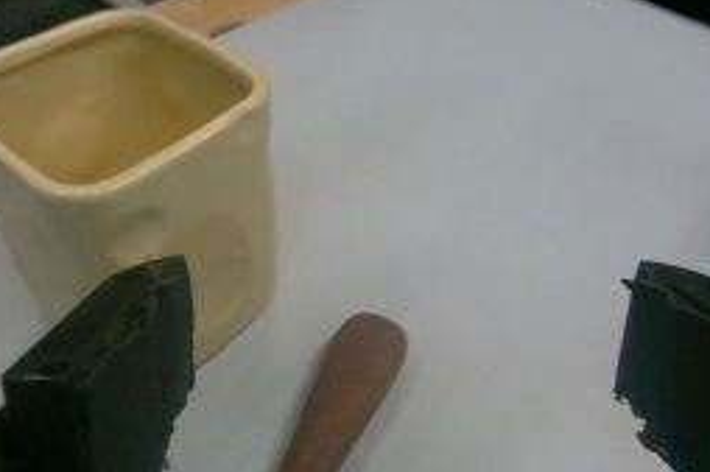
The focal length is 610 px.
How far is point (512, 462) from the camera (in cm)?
23.4
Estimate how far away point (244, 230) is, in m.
0.214
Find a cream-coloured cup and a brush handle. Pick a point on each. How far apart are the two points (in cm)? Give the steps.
Cream-coloured cup: pixel (107, 115), depth ≈ 23.1 cm
Brush handle: pixel (367, 350), depth ≈ 24.2 cm
Offset across the image ≈ 13.5 cm
Depth offset = 24.2 - 23.1 = 1.1 cm
Distance = √(offset across the image² + depth offset²) = √(13.5² + 1.1²) = 13.5 cm
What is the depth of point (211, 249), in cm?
20.4
